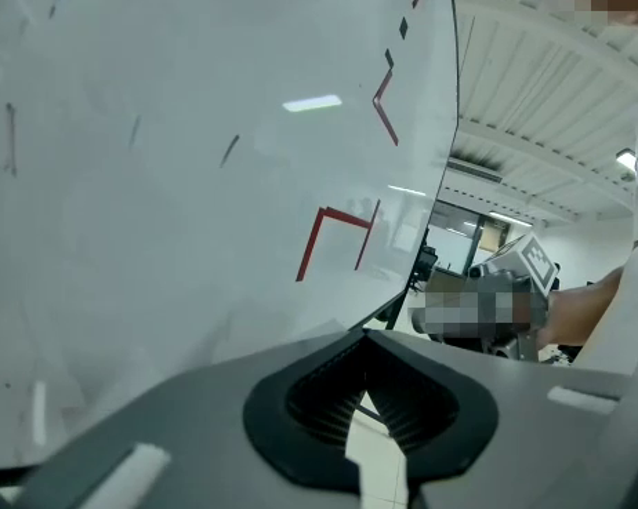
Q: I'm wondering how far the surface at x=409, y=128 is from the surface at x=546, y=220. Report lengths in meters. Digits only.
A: 5.76
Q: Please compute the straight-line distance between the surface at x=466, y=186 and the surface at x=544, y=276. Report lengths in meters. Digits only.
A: 4.81
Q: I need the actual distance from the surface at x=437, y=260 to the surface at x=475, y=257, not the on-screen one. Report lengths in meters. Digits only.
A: 0.98
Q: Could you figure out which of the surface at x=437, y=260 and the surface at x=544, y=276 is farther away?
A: surface at x=437, y=260
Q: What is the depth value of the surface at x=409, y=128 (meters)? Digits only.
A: 0.31
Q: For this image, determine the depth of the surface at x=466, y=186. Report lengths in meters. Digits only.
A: 3.66
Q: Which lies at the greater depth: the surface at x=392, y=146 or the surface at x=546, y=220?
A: surface at x=546, y=220
